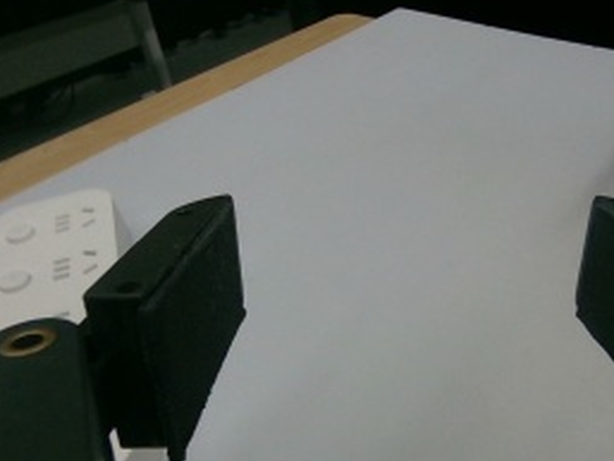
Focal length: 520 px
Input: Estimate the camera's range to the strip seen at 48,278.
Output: 28.7 cm
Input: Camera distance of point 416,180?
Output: 36.9 cm
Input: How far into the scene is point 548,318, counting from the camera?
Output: 25.7 cm
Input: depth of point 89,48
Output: 177.2 cm
